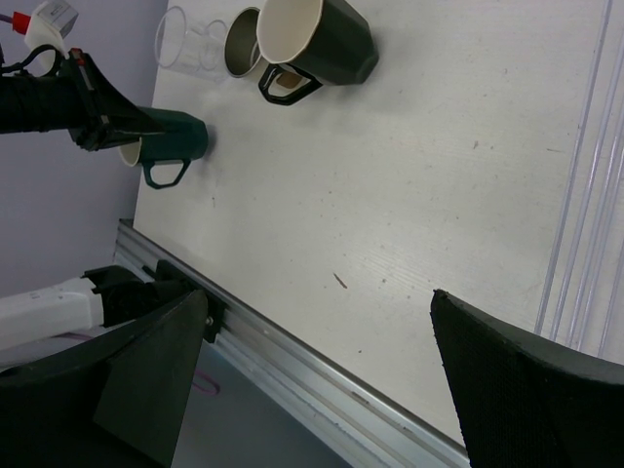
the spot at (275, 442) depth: 50.8 centimetres.
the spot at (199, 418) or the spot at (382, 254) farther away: The spot at (199, 418).
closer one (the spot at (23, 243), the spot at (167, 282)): The spot at (167, 282).
